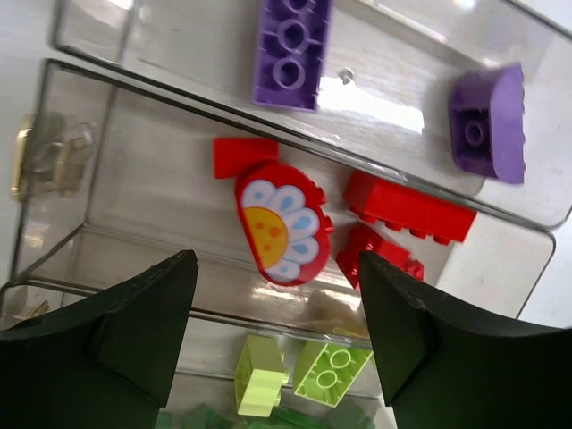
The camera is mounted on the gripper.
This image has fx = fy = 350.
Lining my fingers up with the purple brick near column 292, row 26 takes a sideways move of 0.3 inches right.
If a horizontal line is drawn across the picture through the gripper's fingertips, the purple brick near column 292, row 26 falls above it.
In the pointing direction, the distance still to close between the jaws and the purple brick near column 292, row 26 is 3.3 inches.
